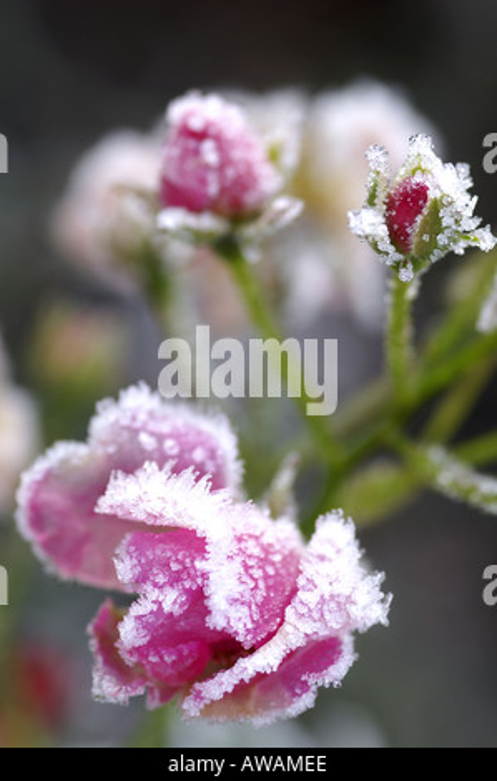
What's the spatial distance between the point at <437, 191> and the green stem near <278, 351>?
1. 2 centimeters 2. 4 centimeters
2.
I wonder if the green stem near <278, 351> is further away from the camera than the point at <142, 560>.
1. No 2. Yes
2.
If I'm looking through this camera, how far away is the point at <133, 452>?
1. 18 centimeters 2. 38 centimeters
1.
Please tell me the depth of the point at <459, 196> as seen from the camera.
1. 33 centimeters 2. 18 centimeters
2.
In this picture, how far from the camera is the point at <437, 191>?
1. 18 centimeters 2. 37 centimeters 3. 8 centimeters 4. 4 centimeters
1.
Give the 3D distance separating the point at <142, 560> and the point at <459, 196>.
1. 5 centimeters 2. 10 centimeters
1.
